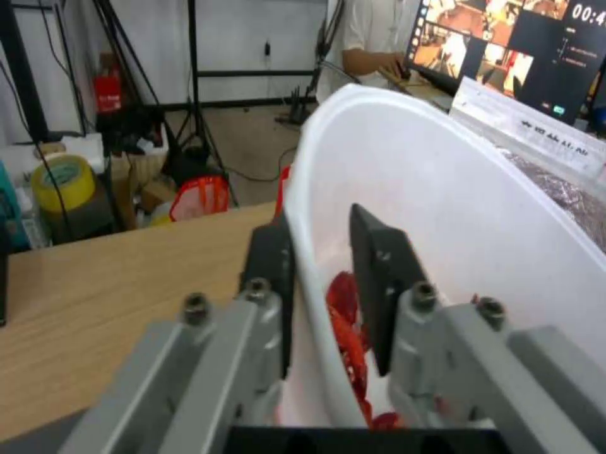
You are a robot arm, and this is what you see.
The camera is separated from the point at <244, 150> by 244.4 centimetres.
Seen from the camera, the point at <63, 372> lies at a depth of 39.9 centimetres.
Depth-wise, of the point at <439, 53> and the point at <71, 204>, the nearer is the point at <71, 204>.
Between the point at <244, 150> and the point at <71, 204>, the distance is 175.8 centimetres.
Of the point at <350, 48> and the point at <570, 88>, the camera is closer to the point at <570, 88>.
